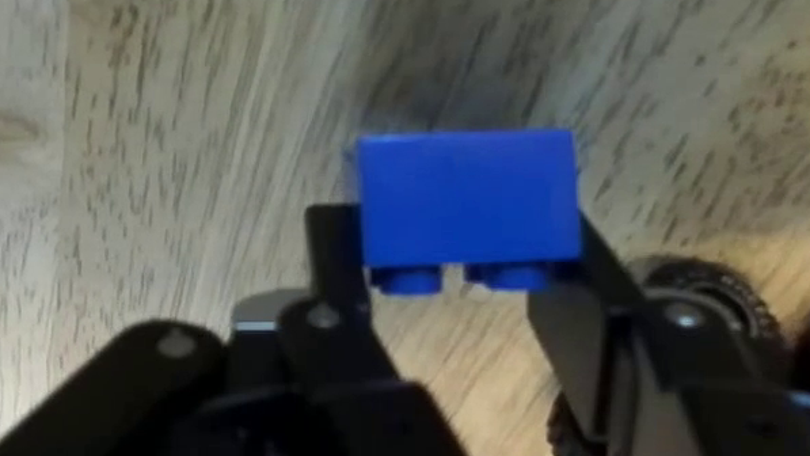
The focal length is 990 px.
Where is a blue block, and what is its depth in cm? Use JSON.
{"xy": [464, 192], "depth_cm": 14.7}
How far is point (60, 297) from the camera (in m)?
0.222
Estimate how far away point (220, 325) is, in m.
0.226
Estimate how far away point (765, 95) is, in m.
0.165
